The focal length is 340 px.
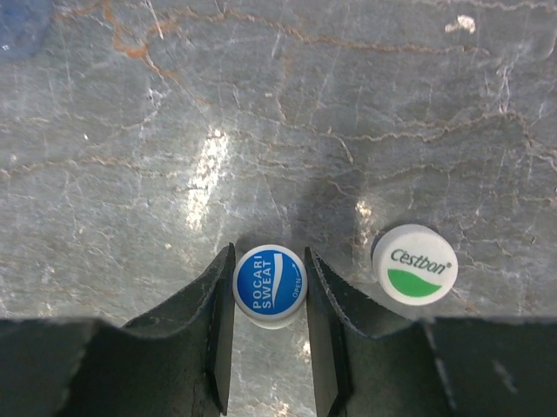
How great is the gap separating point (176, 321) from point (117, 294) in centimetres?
10.9

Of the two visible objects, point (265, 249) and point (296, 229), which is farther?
point (296, 229)

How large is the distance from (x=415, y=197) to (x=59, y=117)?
0.164 meters

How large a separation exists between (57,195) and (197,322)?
12.9 centimetres

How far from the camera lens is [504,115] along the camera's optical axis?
0.133m

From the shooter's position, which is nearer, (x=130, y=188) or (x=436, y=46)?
(x=436, y=46)

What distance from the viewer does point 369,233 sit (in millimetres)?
148

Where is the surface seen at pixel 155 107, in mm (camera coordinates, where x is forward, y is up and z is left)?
(149, 45, 54)

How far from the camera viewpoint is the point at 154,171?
15.4 cm

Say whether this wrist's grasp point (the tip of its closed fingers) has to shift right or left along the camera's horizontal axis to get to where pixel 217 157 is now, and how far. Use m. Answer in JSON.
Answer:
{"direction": "left", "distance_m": 0.024}

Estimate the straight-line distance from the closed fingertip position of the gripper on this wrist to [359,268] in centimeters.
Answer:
3.9

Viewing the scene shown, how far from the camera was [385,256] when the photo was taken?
0.138m

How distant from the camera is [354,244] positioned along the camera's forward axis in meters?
0.149

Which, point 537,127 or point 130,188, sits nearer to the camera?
point 537,127

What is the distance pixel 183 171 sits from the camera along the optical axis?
0.153 m

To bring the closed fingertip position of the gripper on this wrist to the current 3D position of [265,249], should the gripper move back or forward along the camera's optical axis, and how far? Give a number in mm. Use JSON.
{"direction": "back", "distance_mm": 23}

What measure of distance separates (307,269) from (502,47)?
0.114 m

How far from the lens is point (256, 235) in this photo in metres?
0.154

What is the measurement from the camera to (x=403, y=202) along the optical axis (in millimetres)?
144

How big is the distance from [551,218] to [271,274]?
0.385 feet

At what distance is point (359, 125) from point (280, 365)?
0.117 m

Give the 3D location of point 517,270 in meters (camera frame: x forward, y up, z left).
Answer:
(0.143, -0.026, -0.102)

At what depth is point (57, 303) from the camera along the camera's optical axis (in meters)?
0.172

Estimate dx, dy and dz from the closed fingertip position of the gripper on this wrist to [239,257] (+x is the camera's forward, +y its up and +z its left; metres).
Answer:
(0.003, -0.001, 0.015)

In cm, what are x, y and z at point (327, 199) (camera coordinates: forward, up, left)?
(14.7, 0.4, -2.2)
